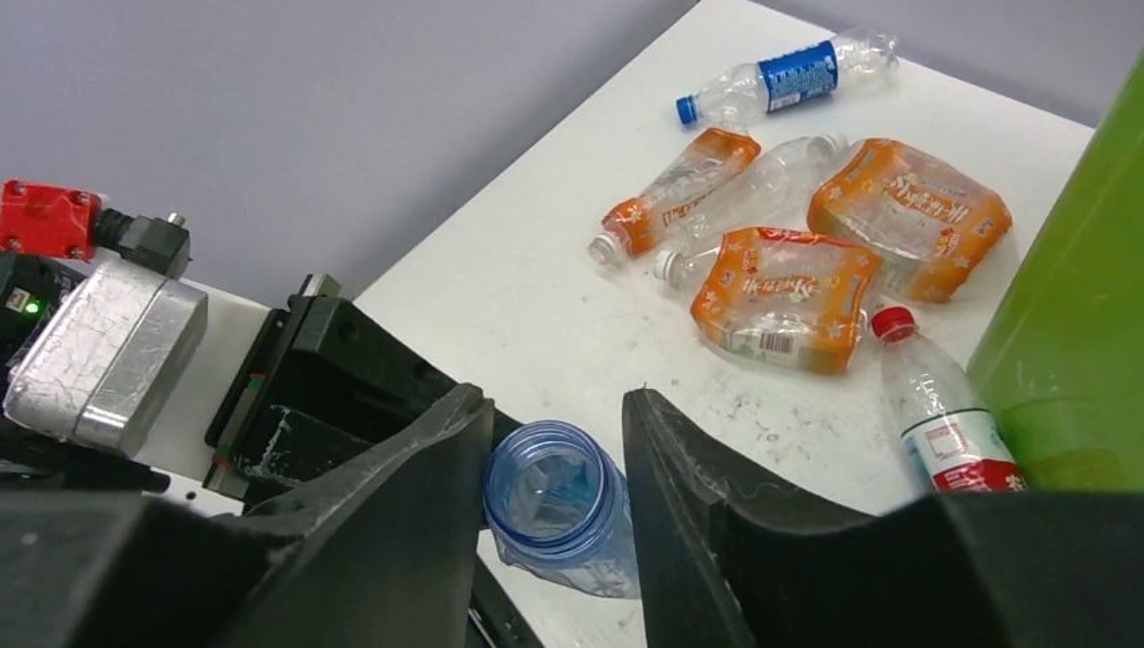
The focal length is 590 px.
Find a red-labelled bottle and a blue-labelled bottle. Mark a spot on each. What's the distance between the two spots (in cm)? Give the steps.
Red-labelled bottle: at (939, 415), depth ≈ 42.0 cm
Blue-labelled bottle: at (851, 60), depth ≈ 63.1 cm
Difference across the image ≈ 35.5 cm
Depth difference = 63.1 - 42.0 = 21.1 cm
Distance = √(difference across the image² + depth difference²) = √(35.5² + 21.1²) = 41.3 cm
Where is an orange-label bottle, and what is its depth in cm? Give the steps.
Pixel: (899, 203)
Edges: (846, 165), (973, 267)
Apparent size = √((973 - 846)² + (267 - 165)²) = 163 px
Real size ≈ 13.7 cm
Distance from the camera = focal length · real size / apparent size = 590 · 13.7 / 163 = 49.6 cm
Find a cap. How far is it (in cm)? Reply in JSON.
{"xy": [892, 317], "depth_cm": 48.0}
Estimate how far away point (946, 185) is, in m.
0.501
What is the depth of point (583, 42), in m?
0.767
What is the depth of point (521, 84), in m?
0.743
